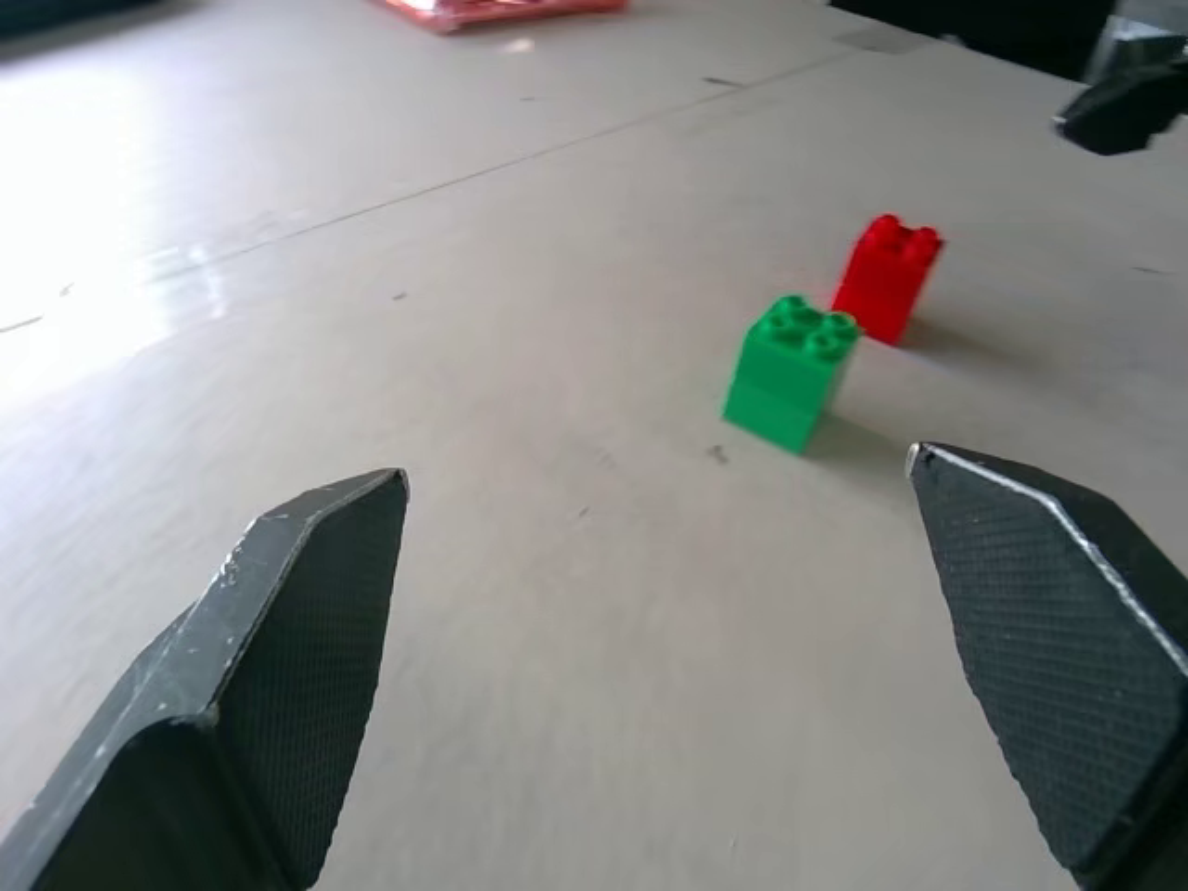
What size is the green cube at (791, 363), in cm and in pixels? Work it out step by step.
Real span: about 4.5 cm
Opposite edges: (760, 435), (814, 310)
Apparent span = sqrt((814 - 760)^2 + (435 - 310)^2) = 136 px
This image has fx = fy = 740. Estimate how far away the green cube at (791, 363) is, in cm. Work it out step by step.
Distance = focal length * real span / apparent span = 740 * 4.5 / 136 = 24.5 cm
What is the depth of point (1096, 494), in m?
0.075
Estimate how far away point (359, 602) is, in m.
0.083
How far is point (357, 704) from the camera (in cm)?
8.0
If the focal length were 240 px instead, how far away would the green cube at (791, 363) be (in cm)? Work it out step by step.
Distance = focal length * real span / apparent span = 240 * 4.5 / 136 = 7.9 cm
